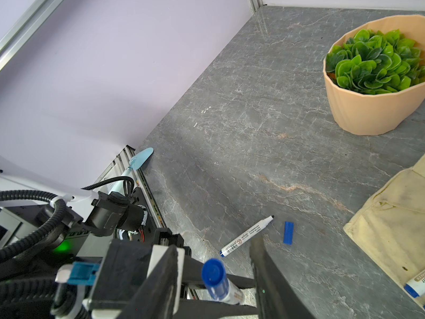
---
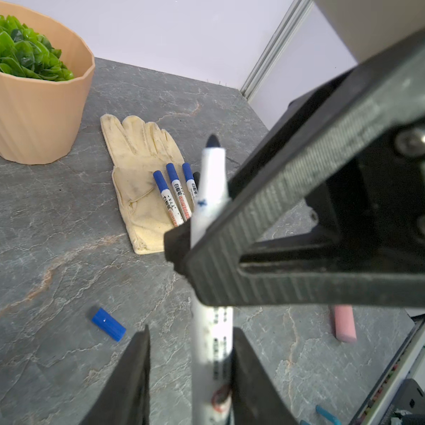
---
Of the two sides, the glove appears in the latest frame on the left.
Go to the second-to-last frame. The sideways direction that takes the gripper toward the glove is right.
